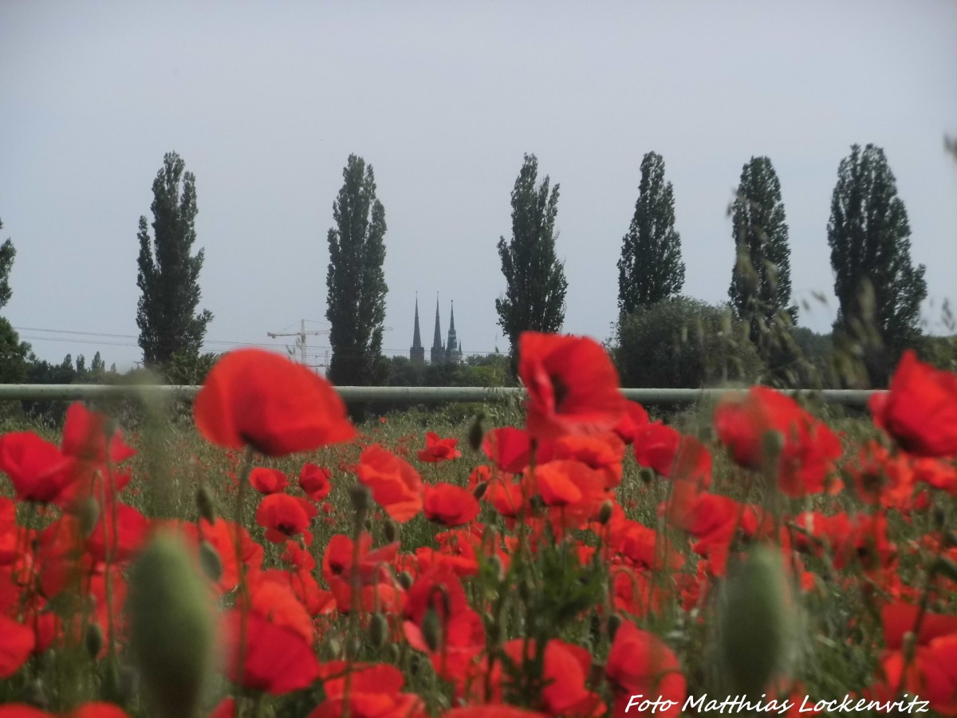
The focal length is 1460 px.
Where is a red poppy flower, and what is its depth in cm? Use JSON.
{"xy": [269, 406], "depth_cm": 70.3}
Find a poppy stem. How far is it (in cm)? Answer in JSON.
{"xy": [240, 563], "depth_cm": 70.2}
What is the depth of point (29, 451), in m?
0.72
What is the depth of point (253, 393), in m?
0.70
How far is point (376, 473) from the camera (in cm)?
73.9
